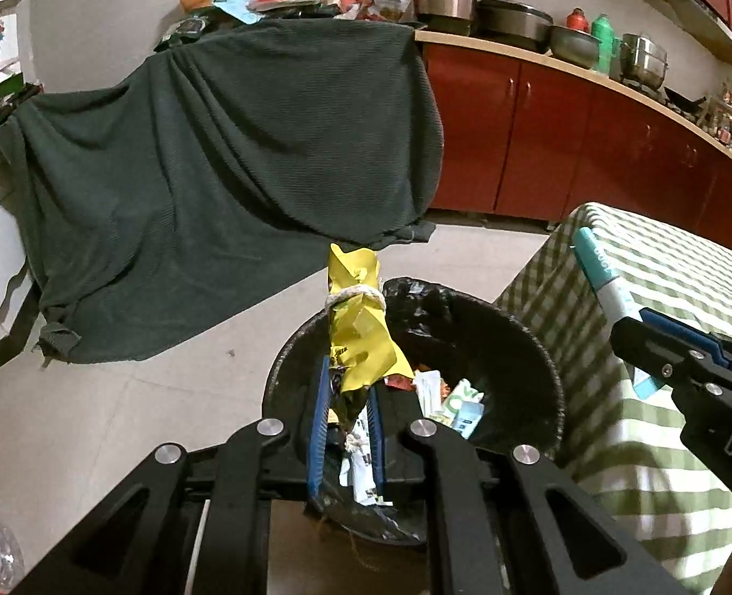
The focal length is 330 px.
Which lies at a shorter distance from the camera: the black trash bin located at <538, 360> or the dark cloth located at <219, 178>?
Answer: Looks like the black trash bin.
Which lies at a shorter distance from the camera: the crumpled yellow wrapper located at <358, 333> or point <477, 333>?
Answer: Looks like the crumpled yellow wrapper located at <358, 333>.
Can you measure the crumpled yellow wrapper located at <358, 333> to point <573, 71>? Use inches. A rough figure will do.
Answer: Best guess: 52 in.
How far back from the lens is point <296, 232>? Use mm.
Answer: Close to 1248 mm.
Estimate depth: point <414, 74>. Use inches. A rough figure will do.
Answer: The depth is 36 in.
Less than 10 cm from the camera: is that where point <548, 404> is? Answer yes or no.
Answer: No
